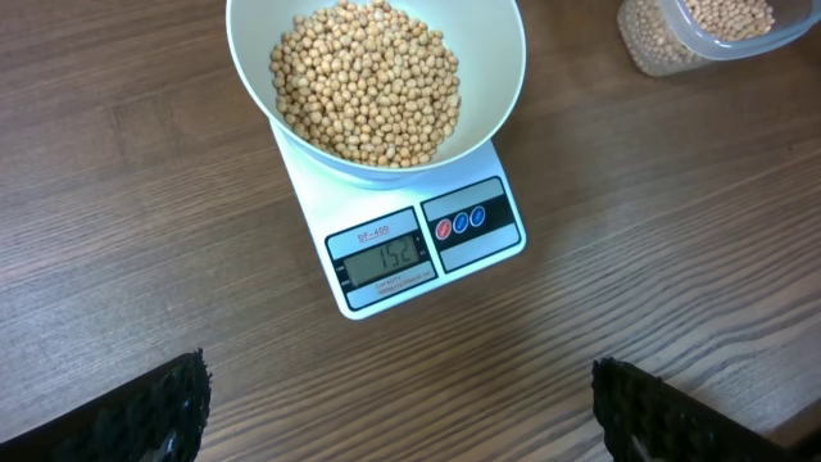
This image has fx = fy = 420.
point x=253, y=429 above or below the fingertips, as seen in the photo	Below.
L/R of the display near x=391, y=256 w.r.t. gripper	Left.
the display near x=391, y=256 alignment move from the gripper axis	Left: 0.014 m / down: 0.075 m.
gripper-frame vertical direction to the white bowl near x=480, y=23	Up.
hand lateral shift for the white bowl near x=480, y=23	Right: 0.046 m.
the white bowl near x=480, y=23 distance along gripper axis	0.239 m.
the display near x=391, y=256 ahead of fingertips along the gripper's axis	0.190 m.
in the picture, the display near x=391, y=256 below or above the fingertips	Above.
